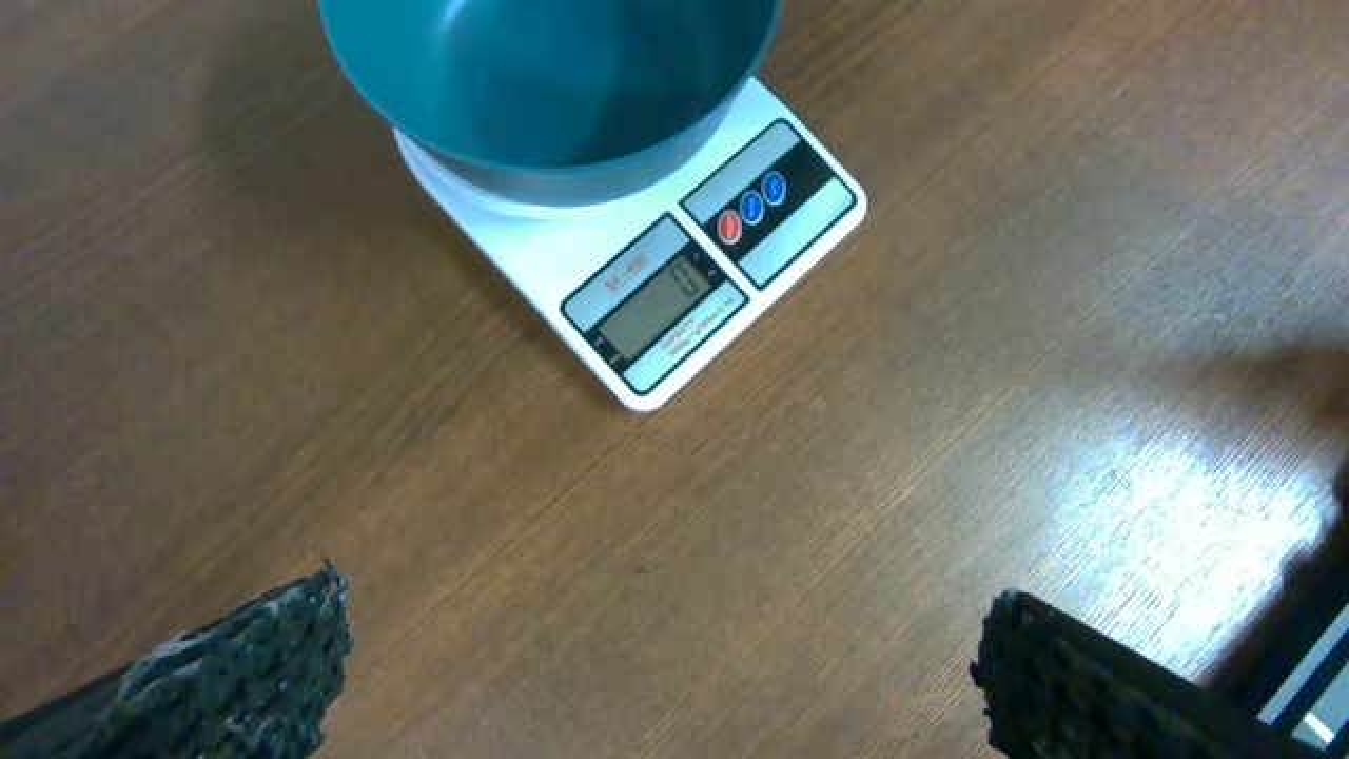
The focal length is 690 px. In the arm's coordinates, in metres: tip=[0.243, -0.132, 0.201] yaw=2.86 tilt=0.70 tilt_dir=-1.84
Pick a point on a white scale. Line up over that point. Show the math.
White scale: at (654, 270)
Going straight down, the gripper lands at: (676, 573)
Offset right in the image ≈ -0.011 m
Offset up in the image ≈ 0.133 m
Image right, in the arm's axes = (cos(yaw), sin(yaw)) = (cos(2.86), sin(2.86)) = (-0.961, 0.278)
Image up, in the arm's axes = (-sin(yaw), cos(yaw)) = (-0.278, -0.961)
Move = offset right × image right + offset up × image up = -0.011 × (-0.961, 0.278) + 0.133 × (-0.278, -0.961) = (-0.026, -0.131) m
New position = tip + move = (0.243, -0.132) + (-0.026, -0.131) = (0.217, -0.263) m
Distance to move = √((-0.026)² + (-0.131)²) = 0.134 m
Lined up already (within 0.02 m)? 0.134 ≥ 0.02, so no
